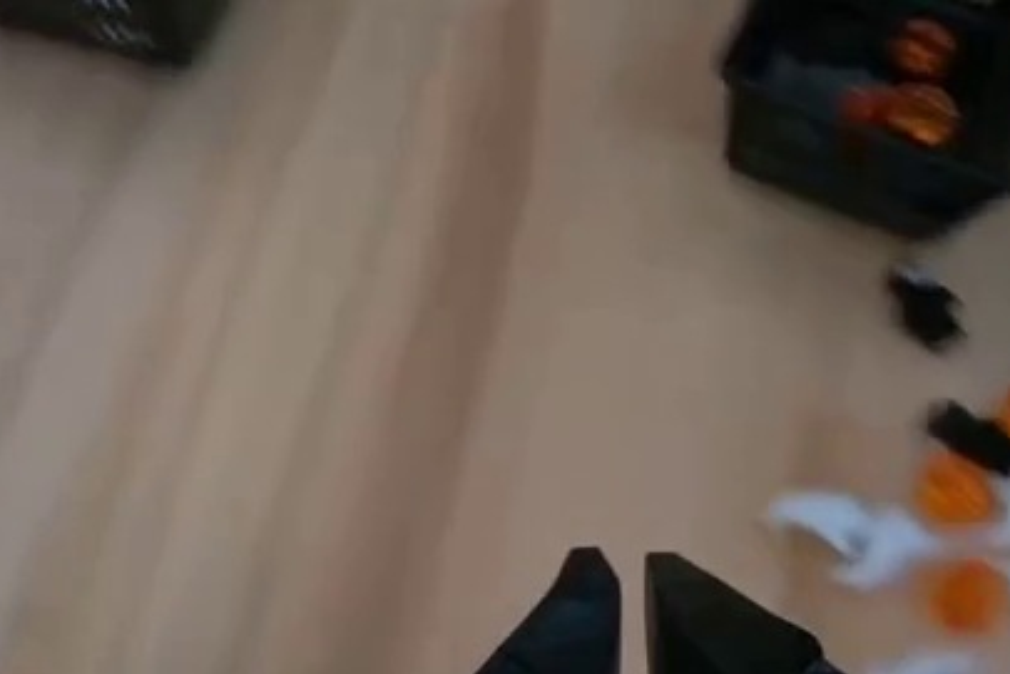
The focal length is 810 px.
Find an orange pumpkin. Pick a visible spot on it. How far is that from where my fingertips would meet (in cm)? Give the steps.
Where the fingertips would meet: at (650, 595), depth ≈ 11.0 cm
Orange pumpkin: at (954, 501), depth ≈ 26.6 cm
Forward = object depth − fingertip depth = 26.6 − 11.0 = 15.6 cm
Right of the fingertips ≈ 11.5 cm
Down from the fingertips ≈ -0.4 cm
Straight-line distance = √(forward² + right² + down²) = √(15.6² + 11.5² + (-0.4)²) = 19.4 cm
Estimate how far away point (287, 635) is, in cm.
23.8
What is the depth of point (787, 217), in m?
0.305
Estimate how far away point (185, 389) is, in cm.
26.1
